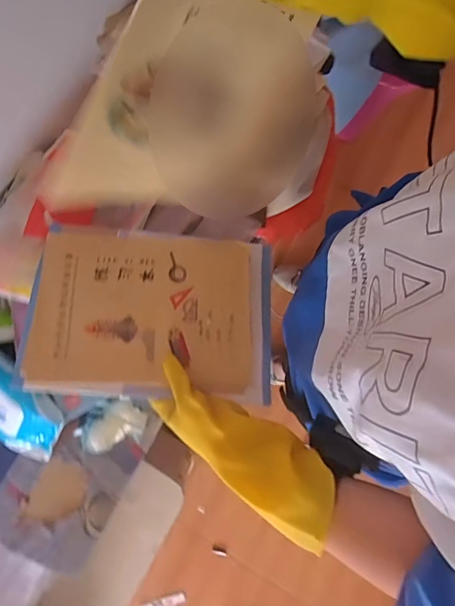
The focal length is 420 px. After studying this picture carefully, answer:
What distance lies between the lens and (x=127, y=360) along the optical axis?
19.73 inches

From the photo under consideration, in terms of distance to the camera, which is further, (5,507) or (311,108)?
(5,507)

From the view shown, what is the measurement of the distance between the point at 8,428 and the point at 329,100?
2.185 ft

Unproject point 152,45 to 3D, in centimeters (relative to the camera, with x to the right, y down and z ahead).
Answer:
(-5.3, -18.3, 27.2)

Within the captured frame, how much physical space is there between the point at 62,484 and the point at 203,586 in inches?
35.91

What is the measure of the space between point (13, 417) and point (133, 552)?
23.22 inches

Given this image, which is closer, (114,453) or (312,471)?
(312,471)

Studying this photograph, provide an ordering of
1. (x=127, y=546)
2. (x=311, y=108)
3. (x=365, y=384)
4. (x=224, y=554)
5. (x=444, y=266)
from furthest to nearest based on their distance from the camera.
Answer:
(x=224, y=554) > (x=127, y=546) > (x=311, y=108) > (x=365, y=384) > (x=444, y=266)

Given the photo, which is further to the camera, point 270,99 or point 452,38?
point 270,99

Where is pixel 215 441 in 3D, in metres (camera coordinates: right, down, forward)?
(-0.013, 0.135, 0.447)

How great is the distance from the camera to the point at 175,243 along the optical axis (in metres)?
0.532

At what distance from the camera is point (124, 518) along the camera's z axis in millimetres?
993

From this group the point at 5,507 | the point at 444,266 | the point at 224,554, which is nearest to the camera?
the point at 444,266

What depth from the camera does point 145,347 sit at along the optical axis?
0.506m

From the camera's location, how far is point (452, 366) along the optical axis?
257 millimetres

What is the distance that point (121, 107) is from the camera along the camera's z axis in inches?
12.16

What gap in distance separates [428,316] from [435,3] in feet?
0.743

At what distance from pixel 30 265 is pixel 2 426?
226 millimetres

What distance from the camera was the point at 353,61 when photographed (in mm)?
816

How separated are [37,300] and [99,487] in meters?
0.301

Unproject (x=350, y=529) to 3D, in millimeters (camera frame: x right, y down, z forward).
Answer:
(105, 191, 396)

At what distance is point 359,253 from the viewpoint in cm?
38.7

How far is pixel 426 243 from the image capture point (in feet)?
0.982
